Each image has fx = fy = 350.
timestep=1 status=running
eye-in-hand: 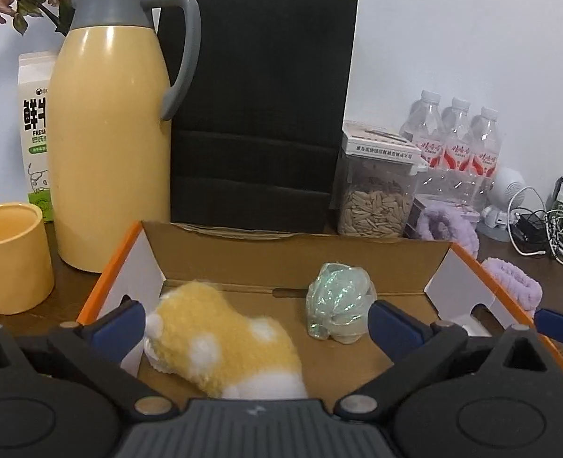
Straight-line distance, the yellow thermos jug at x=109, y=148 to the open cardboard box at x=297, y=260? ~20.7 centimetres
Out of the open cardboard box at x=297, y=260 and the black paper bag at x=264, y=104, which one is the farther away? the black paper bag
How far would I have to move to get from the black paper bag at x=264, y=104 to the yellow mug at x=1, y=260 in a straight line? ~34.8 centimetres
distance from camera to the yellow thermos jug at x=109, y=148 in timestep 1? ~28.8 centimetres
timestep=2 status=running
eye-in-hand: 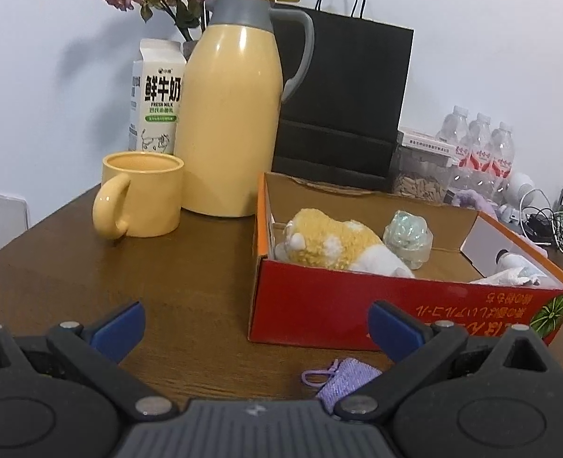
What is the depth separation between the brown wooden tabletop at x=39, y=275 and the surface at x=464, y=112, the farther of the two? ~35.7 centimetres
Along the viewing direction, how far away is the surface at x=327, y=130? ~56.4 centimetres
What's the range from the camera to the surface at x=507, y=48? ~58.5 centimetres
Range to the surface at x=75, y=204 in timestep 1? ~30.0 centimetres
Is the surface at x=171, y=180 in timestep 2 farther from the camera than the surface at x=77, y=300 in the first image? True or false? true
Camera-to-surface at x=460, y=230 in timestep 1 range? ~39.6 centimetres
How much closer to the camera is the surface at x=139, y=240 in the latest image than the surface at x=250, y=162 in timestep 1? 9.6 centimetres
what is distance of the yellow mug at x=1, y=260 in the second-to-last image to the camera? ~22.6 centimetres
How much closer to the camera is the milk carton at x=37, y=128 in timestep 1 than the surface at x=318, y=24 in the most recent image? 15.6 centimetres
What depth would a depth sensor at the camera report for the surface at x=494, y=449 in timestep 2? ~4.3 centimetres
